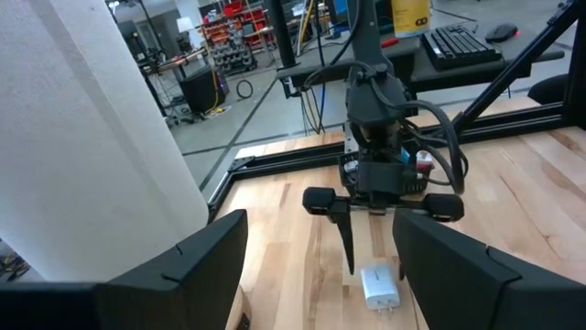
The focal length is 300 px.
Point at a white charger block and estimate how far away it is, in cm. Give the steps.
Location: (381, 292)
Edge pixels: (364, 291), (395, 284)
Size in pixels = sqrt((395 - 364)^2 + (291 - 284)^2) = 32 px
True size: about 3.7 cm
Distance = focal length * true size / size in pixels = 300 * 3.7 / 32 = 34.7 cm
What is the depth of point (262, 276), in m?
0.45
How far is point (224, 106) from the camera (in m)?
4.87
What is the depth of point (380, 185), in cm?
32.2
